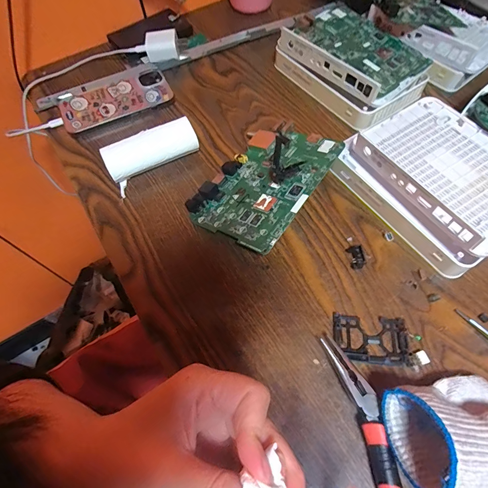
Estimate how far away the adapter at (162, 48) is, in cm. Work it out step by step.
Endpoints: (144, 48), (177, 43)
Real size ≈ 4.7 cm
Size in the image = √((177 - 144)² + (48 - 43)²) = 33 px
Focal length ≈ 310 px
Depth = focal length × real size / size in the image = 310 × 4.7 / 33 = 44.2 cm
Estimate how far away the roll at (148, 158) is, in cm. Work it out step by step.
Endpoints: (110, 176), (195, 133)
Real size ≈ 11.0 cm
Size in the image = √((195 - 110)² + (176 - 133)²) = 95 px
Depth = focal length × real size / size in the image = 310 × 11.0 / 95 = 35.9 cm
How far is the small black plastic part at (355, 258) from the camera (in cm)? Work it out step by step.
Endpoints: (352, 245), (359, 269)
Real size ≈ 2.5 cm
Size in the image = √((359 - 352)² + (269 - 245)²) = 25 px
Depth = focal length × real size / size in the image = 310 × 2.5 / 25 = 31.0 cm
